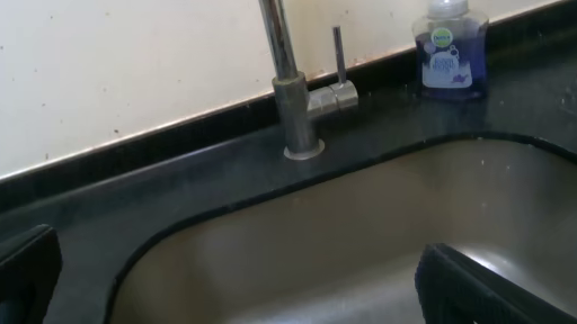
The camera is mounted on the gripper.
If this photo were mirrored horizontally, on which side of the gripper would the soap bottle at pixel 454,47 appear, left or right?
Left
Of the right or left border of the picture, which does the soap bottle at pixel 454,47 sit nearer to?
Right
